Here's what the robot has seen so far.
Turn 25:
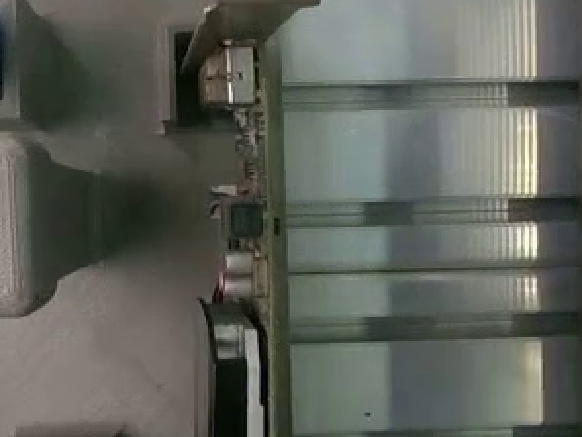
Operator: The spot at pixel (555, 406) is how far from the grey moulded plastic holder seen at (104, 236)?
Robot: 0.165 meters
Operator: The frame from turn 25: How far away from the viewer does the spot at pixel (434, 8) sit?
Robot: 0.269 meters
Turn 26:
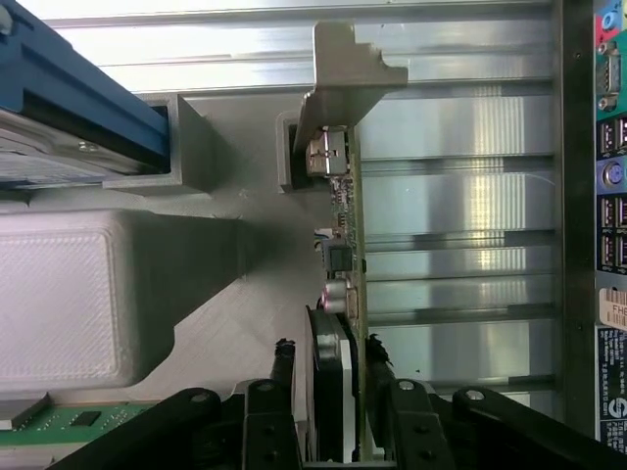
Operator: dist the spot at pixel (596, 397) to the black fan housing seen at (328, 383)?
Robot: 0.157 meters
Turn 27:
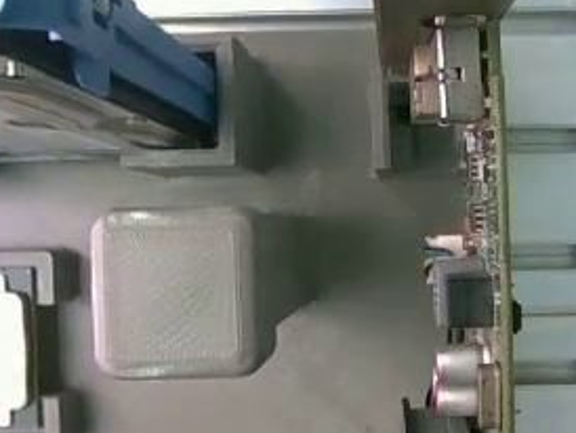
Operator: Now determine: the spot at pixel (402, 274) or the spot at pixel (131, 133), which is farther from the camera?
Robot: the spot at pixel (402, 274)
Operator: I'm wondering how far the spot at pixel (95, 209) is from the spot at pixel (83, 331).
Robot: 0.041 meters
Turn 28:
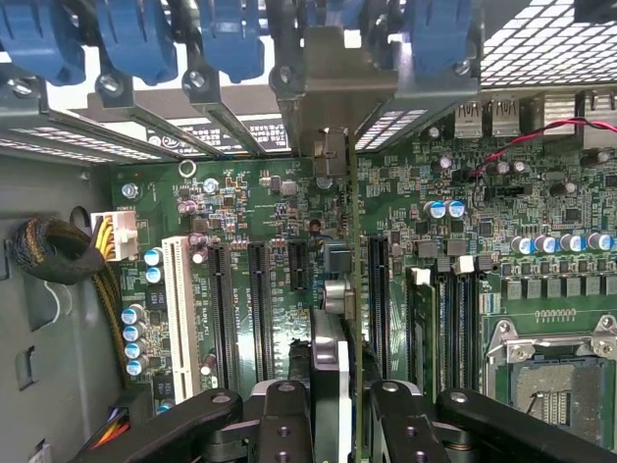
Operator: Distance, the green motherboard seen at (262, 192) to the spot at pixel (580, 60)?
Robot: 0.140 meters
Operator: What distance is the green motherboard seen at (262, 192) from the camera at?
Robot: 0.199 meters
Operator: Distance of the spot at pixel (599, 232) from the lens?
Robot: 0.201 meters
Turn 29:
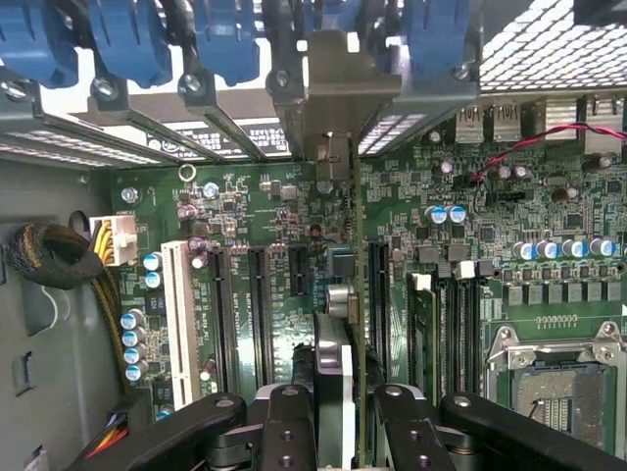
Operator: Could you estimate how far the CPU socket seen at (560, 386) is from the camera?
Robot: 0.205 meters
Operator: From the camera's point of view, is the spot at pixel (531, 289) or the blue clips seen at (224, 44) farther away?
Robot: the spot at pixel (531, 289)
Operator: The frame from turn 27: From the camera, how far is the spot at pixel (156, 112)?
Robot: 0.205 meters
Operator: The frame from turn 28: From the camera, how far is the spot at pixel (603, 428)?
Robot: 0.208 meters
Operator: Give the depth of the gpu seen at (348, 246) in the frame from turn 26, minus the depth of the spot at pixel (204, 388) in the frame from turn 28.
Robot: -0.072 meters
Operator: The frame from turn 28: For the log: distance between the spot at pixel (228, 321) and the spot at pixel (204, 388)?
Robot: 0.040 meters
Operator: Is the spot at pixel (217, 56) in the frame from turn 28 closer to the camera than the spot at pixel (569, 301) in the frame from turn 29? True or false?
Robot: true
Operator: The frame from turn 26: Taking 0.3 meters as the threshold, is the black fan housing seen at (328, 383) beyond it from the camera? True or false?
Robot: false
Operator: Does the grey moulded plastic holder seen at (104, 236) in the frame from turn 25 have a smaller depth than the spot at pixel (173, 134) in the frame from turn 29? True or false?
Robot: false
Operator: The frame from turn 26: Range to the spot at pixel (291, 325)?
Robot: 0.201 meters
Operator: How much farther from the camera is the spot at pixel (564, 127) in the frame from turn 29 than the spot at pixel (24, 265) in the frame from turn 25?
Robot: 0.036 meters
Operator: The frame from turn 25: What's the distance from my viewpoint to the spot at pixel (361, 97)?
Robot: 0.267 meters
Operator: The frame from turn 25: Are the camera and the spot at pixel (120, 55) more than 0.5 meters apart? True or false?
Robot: false
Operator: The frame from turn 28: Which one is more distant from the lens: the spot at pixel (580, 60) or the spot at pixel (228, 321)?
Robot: the spot at pixel (228, 321)
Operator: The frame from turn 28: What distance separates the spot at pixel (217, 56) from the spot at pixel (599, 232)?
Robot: 0.215 meters
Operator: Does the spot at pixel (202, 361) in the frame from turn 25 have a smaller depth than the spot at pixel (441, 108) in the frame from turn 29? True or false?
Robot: false
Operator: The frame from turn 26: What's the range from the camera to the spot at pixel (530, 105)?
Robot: 0.199 meters
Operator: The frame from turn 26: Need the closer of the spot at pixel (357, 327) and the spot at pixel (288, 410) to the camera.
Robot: the spot at pixel (288, 410)
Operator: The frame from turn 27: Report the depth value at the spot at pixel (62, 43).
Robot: 0.152 meters
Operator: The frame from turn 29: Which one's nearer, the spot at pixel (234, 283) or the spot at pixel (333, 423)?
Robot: the spot at pixel (333, 423)
